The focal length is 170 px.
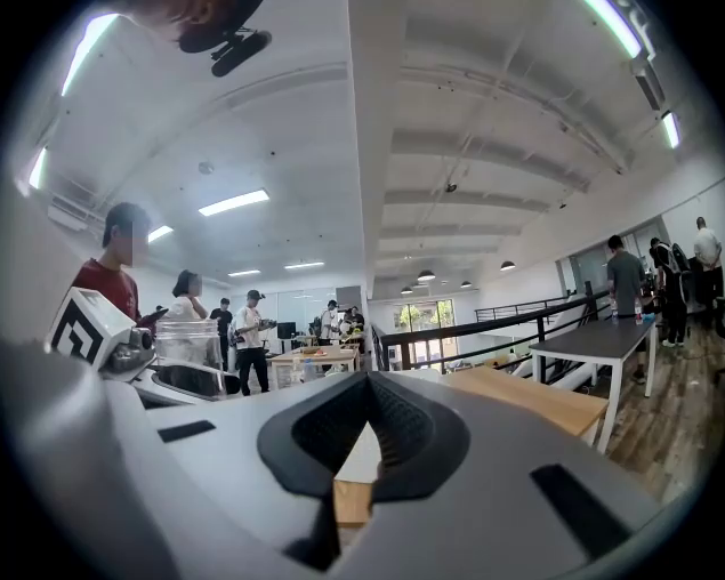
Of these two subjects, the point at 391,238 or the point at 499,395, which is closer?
the point at 499,395

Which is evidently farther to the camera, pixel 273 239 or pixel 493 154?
pixel 273 239

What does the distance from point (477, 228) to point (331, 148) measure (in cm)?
482.4

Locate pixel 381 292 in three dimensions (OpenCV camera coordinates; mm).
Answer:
(717, 106, 6335)

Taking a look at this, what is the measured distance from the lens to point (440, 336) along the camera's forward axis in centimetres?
119.8

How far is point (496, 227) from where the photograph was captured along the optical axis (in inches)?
182.81

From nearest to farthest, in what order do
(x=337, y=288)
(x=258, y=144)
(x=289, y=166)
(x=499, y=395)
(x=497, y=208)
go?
(x=499, y=395)
(x=258, y=144)
(x=289, y=166)
(x=497, y=208)
(x=337, y=288)

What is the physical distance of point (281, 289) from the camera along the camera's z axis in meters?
5.736

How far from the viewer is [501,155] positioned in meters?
2.015

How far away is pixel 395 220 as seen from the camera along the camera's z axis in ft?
14.487

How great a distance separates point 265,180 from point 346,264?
3708mm

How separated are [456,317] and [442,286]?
1.348 meters

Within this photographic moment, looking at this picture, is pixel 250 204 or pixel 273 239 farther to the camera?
pixel 273 239

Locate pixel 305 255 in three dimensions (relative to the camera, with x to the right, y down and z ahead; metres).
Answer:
(-2.006, -1.219, 5.852)

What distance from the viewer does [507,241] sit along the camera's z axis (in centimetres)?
520.0

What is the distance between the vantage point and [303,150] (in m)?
2.166

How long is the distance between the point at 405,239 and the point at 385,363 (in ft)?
14.871

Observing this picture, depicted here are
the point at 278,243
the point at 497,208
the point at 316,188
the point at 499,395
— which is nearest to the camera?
the point at 499,395

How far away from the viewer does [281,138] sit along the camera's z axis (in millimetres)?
1888

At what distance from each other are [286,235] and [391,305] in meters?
4.196

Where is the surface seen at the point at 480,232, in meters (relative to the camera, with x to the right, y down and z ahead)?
(3.722, -1.829, 4.679)

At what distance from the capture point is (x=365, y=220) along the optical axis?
1720 mm

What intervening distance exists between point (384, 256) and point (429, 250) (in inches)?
64.52
